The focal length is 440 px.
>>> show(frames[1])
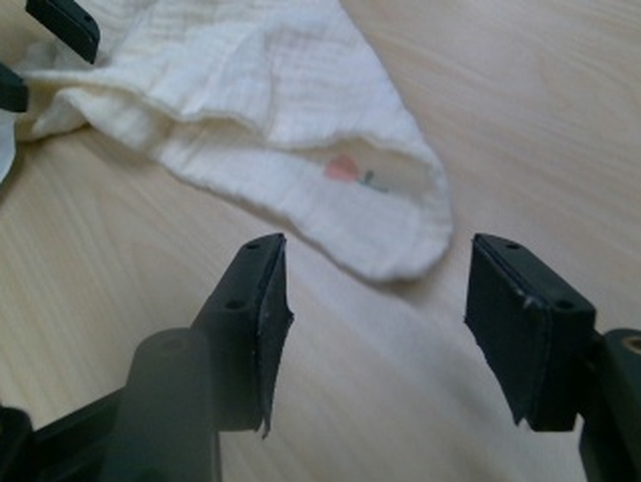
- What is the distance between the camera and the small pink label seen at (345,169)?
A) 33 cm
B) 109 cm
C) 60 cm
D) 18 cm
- D) 18 cm
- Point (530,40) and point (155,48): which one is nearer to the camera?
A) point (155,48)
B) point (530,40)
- B) point (530,40)
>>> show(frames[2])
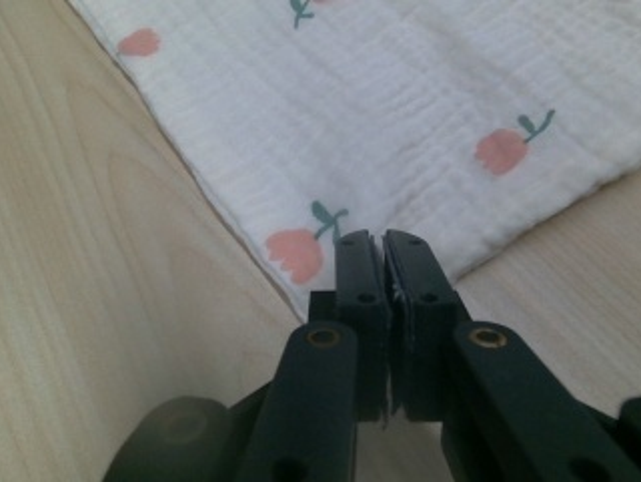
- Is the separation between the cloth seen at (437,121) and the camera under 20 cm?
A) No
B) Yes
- B) Yes
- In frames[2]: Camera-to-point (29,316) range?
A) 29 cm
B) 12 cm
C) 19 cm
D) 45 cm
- B) 12 cm
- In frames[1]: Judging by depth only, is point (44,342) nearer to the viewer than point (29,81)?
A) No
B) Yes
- B) Yes
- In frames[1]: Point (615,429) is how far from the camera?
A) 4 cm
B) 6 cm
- B) 6 cm
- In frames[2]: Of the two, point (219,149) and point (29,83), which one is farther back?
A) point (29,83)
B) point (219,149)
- A) point (29,83)
